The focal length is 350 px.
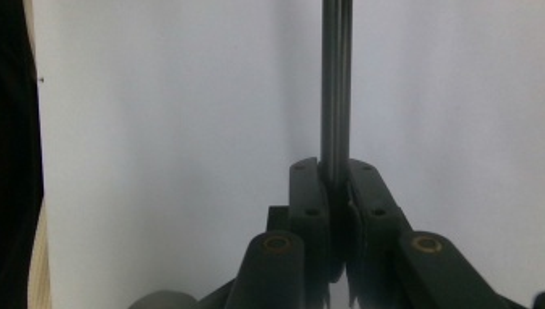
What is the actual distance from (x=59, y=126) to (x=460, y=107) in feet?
0.569

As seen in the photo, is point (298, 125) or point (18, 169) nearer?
point (298, 125)

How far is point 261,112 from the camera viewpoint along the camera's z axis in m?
0.152

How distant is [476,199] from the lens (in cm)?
13.3

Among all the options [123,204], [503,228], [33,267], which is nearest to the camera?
[503,228]

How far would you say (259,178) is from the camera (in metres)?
0.147

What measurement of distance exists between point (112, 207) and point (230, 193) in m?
0.051

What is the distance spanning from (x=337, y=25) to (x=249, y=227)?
89 mm

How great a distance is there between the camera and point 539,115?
0.443ft

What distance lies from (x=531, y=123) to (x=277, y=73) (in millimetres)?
107

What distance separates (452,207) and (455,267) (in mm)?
85

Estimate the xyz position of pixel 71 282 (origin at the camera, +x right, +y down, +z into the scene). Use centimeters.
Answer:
(-8.2, 5.3, 14.9)

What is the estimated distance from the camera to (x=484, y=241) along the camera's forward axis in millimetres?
130

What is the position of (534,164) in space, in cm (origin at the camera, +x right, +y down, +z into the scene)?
(10.5, 0.4, 13.2)

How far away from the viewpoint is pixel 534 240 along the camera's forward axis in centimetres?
12.7

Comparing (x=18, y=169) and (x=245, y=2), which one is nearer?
(x=245, y=2)

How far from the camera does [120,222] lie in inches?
5.95

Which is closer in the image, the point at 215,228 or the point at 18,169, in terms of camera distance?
the point at 215,228

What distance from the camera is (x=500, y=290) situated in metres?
0.126

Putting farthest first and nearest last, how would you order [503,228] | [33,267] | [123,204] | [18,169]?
[18,169]
[33,267]
[123,204]
[503,228]

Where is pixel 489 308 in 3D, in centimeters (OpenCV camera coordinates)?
(3.2, 2.3, 4.9)

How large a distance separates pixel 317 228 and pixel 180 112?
104 millimetres

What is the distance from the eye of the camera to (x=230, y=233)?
14.4 cm
